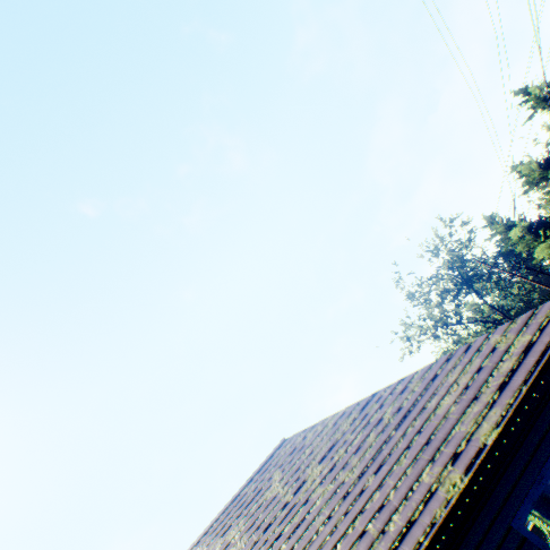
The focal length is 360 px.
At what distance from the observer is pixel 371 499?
6179mm

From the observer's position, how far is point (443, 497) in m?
5.16

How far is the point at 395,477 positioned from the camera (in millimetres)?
6192

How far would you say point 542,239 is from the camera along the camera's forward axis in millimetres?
29052

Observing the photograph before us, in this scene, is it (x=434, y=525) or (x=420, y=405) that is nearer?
(x=434, y=525)

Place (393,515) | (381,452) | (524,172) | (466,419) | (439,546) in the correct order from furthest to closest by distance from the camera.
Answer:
1. (524,172)
2. (381,452)
3. (466,419)
4. (393,515)
5. (439,546)

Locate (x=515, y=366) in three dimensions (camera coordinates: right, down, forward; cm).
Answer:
(391, 149, 620)

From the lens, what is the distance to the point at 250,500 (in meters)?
9.56

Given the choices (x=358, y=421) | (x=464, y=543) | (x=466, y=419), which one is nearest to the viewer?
(x=464, y=543)

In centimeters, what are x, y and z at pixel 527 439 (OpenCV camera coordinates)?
(361, 236, 545)

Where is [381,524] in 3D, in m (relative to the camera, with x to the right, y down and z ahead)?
(1.58, 3.75, 5.58)

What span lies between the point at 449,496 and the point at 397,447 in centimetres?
169

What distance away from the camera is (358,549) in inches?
218

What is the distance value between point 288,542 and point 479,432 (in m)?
4.12

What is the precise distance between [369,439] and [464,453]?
2.45 m

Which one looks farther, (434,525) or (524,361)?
(524,361)

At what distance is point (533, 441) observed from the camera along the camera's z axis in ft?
17.8

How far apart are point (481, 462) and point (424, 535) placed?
4.11 feet

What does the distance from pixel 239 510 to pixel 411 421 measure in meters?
5.53

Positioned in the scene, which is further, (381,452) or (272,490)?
(272,490)

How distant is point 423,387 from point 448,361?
76cm

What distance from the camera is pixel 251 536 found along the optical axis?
8064mm

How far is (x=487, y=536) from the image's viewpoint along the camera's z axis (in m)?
4.88
